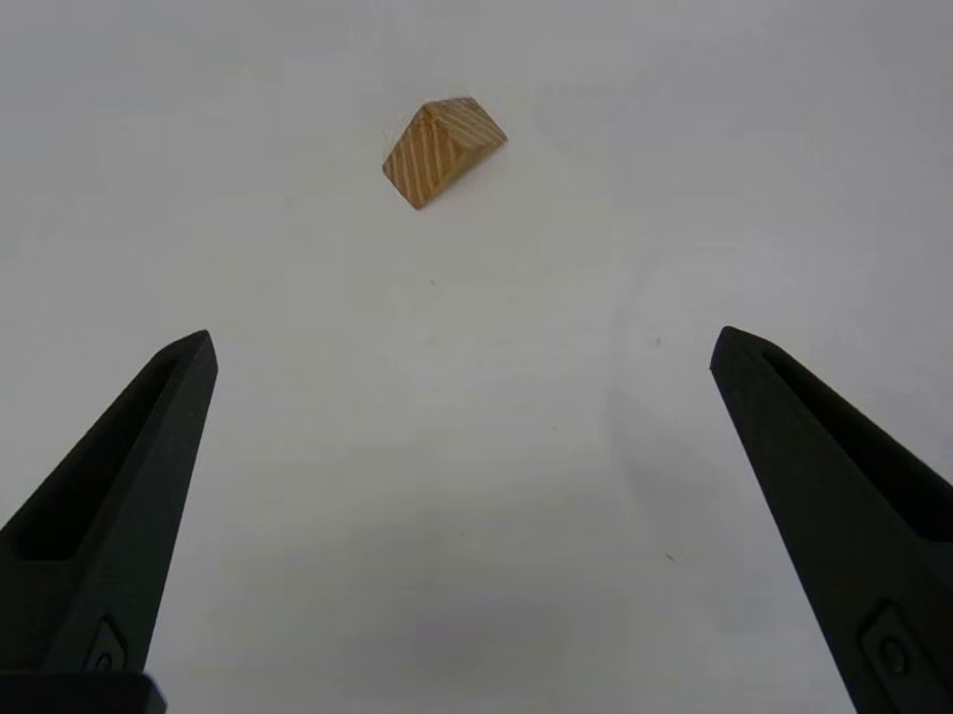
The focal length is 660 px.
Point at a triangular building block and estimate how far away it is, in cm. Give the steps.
Position in the image: (442, 149)
Edges: (392, 184), (482, 108)
Span in pixels = sqrt((482 - 392)**2 + (184 - 108)**2) = 118 px
Real span ~ 4.7 cm
Depth = focal length * real span / span in pixels = 660 * 4.7 / 118 = 26.3 cm
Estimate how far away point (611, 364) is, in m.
0.259
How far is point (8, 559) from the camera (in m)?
0.072
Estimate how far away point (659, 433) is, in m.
0.255
